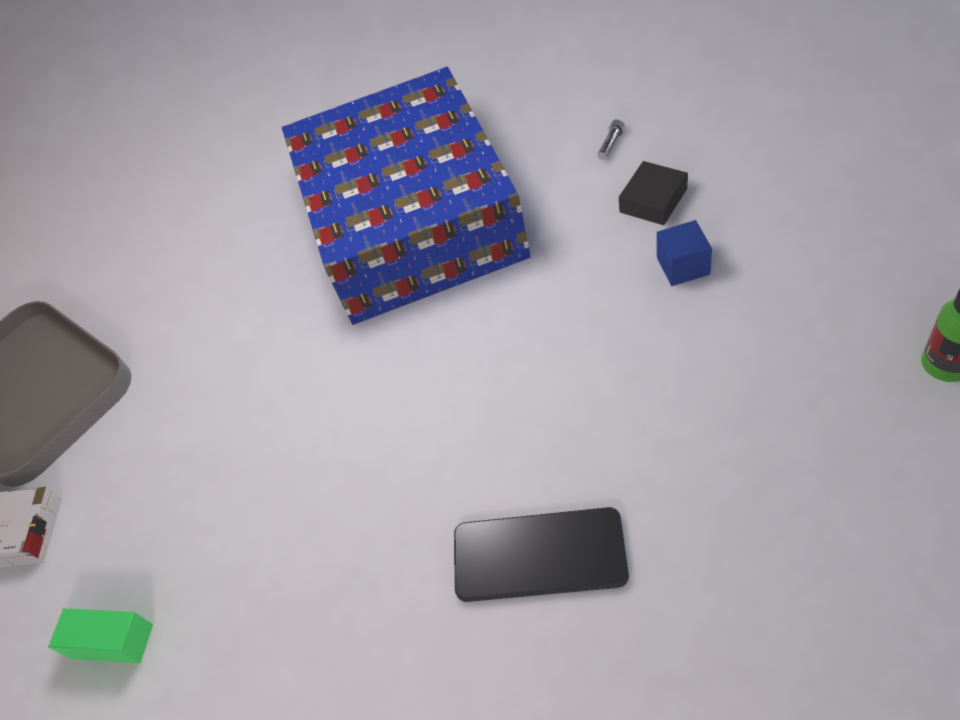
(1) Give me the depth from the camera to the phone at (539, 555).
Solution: 74.1 cm.
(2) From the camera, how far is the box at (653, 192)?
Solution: 94.2 cm.
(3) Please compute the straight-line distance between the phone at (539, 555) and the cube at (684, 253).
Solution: 34.1 cm.
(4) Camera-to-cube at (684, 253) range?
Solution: 86.2 cm.
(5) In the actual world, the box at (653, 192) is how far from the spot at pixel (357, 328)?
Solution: 36.1 cm.
